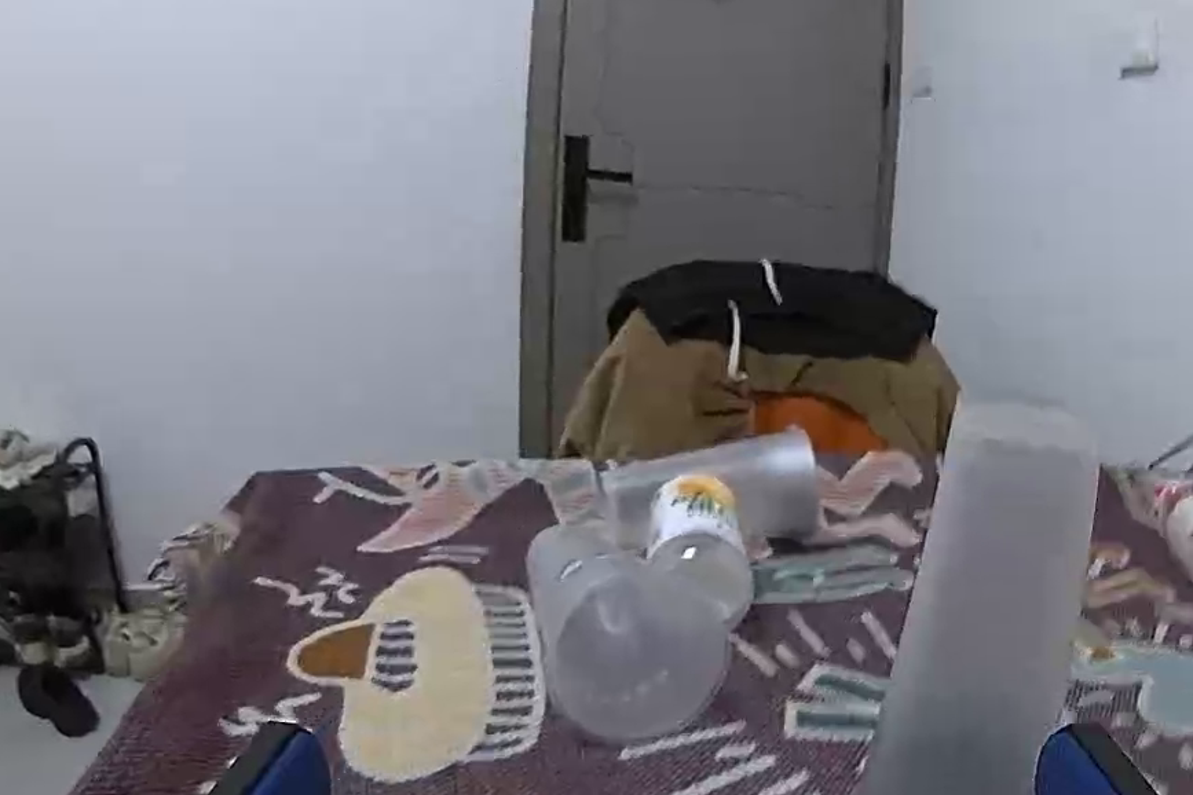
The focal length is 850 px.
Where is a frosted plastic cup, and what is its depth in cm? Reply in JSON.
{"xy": [636, 651], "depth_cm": 38.1}
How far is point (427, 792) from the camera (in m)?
0.340
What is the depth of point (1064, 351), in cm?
143.4
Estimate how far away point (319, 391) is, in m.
1.792
